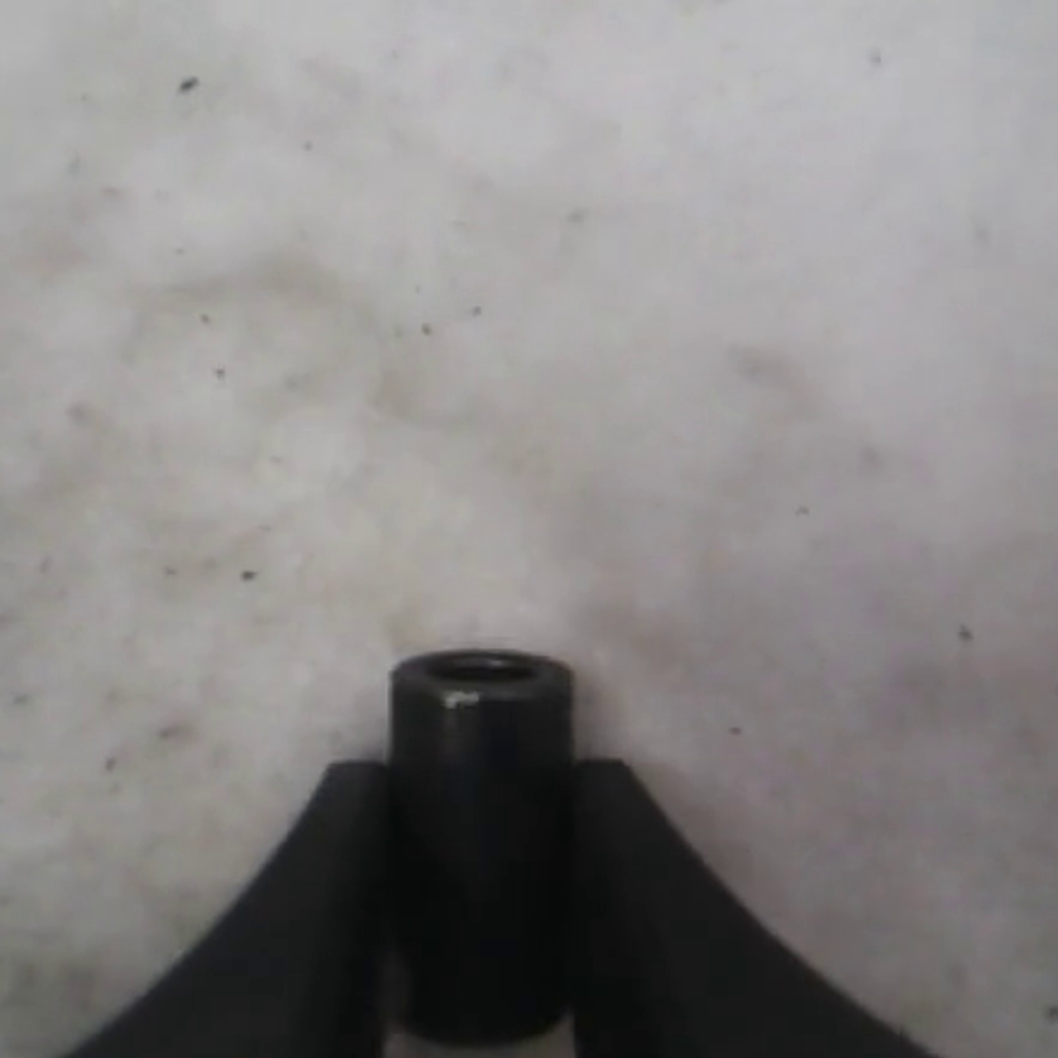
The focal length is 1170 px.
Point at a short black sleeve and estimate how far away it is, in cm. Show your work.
Position in the image: (482, 719)
Endpoints: (481, 652), (481, 1042)
Apparent size = 1042 - 652 = 390 px
Actual size ≈ 3.5 cm
Depth = focal length * actual size / apparent size = 1170 * 3.5 / 390 = 10.5 cm
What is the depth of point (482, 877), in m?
0.103
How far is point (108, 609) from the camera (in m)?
0.121
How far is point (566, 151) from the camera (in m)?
0.114
